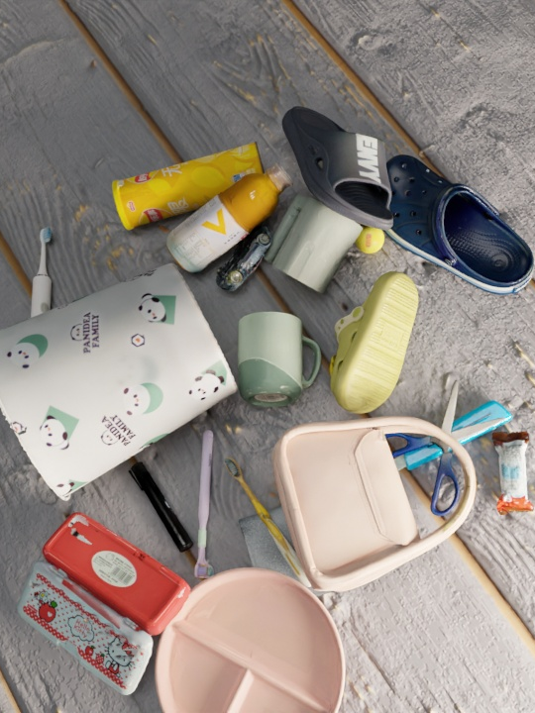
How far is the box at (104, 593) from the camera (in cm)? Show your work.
Edge pixels: (41, 549), (163, 631)
Physical size across the view: about 17.9 cm
Size in the image = sqrt((163 - 41)^2 + (631 - 549)^2) = 147 px
Focal length: about 910 px
Depth = focal length * physical size / size in the image = 910 * 17.9 / 147 = 110.8 cm
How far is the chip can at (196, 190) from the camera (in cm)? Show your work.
Edge pixels: (115, 207), (262, 166)
Physical size across the view: about 21.5 cm
Size in the image = sqrt((262 - 115)^2 + (207 - 166)^2) = 153 px
Depth = focal length * physical size / size in the image = 910 * 21.5 / 153 = 127.9 cm
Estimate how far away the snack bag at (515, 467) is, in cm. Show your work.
Edge pixels: (509, 432), (514, 512)
Physical size across the view: about 9.7 cm
Size in the image = sqrt((514 - 509)^2 + (512 - 432)^2) = 80 px
Depth = focal length * physical size / size in the image = 910 * 9.7 / 80 = 110.3 cm
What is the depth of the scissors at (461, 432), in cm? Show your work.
Edge pixels: (501, 403), (432, 513)
Physical size across the view: about 15.9 cm
Size in the image = sqrt((501 - 432)^2 + (513 - 403)^2) = 130 px
Depth = focal length * physical size / size in the image = 910 * 15.9 / 130 = 111.3 cm
